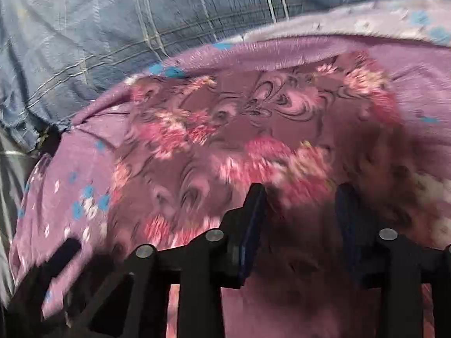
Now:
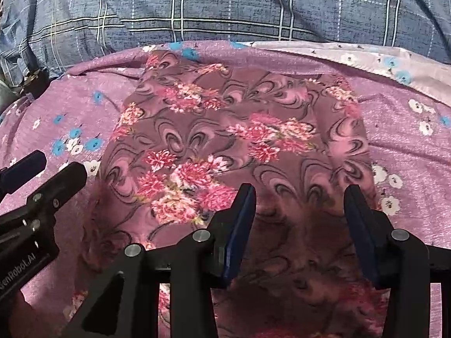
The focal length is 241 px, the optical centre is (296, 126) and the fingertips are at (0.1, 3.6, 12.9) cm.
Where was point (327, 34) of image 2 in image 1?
out of view
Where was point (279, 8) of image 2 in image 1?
out of view
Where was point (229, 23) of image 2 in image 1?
[210, 22]
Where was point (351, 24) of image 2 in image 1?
out of view
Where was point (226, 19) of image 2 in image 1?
[204, 19]
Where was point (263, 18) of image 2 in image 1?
[246, 4]
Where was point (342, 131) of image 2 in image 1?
[374, 155]
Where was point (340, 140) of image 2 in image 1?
[371, 167]
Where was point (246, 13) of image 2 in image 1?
[224, 4]
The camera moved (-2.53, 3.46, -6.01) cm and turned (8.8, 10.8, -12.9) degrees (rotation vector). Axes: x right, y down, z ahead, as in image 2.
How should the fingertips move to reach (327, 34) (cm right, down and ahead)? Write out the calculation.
Same point in image 1: out of view, so can't triangulate
Depth: about 29.8 cm
Right of the camera: about 4.1 cm
Down from the camera: about -12.1 cm
From the fingertips = (right, down, depth) - fingertips = (4.1, -12.1, 29.8) - (0.1, 3.6, 12.9) = (4.0, -15.7, 16.9) cm
Is that point where the fingertips would close? no
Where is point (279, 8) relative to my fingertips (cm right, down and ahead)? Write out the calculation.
Same point in image 1: out of view, so can't triangulate
Depth: about 28.4 cm
Right of the camera: about -2.2 cm
Down from the camera: about -15.2 cm
From the fingertips = (right, down, depth) - fingertips = (-2.2, -15.2, 28.4) - (0.1, 3.6, 12.9) = (-2.3, -18.8, 15.5) cm
Is that point where the fingertips would close? no
